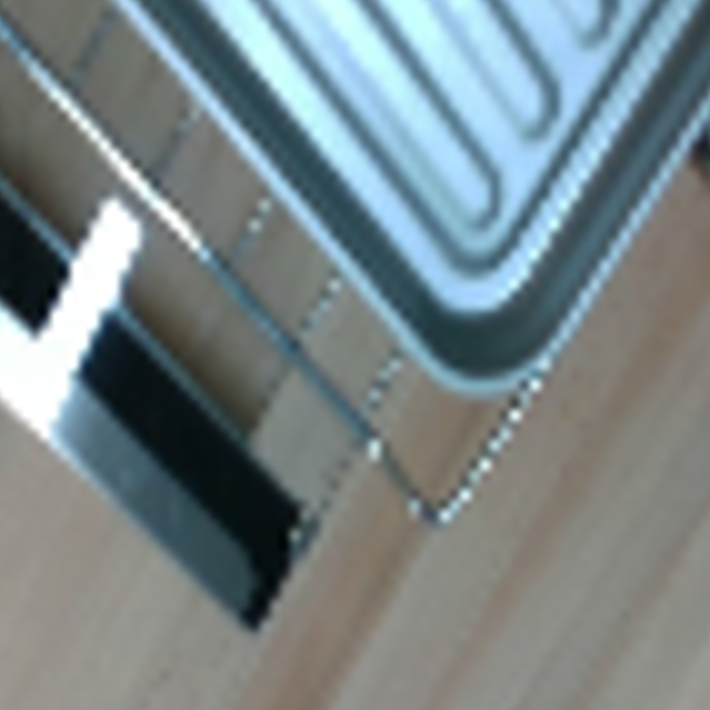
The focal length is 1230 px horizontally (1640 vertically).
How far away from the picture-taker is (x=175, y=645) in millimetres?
405

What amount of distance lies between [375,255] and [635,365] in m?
0.187

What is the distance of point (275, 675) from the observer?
1.383 feet

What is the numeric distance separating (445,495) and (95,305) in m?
0.139

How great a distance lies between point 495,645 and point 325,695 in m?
0.066

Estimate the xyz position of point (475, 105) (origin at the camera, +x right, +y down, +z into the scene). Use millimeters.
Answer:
(28, -44, 292)

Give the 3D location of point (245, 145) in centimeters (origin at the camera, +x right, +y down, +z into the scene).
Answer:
(-2.3, -3.3, 26.8)

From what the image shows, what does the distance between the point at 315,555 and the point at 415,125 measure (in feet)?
0.522

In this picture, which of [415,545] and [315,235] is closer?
[315,235]

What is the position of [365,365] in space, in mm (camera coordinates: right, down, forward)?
(3, 3, 416)

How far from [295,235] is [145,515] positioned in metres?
0.087

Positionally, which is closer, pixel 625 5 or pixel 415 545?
pixel 625 5

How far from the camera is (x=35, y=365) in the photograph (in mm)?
354

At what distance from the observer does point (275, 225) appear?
39.5 cm

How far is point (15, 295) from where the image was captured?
35.5 cm

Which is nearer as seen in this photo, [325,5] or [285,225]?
[325,5]

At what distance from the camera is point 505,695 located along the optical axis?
1.495 ft

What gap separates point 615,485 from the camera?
45.5cm

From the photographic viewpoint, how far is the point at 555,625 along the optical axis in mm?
456

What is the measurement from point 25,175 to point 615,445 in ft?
0.722

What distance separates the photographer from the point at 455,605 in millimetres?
440
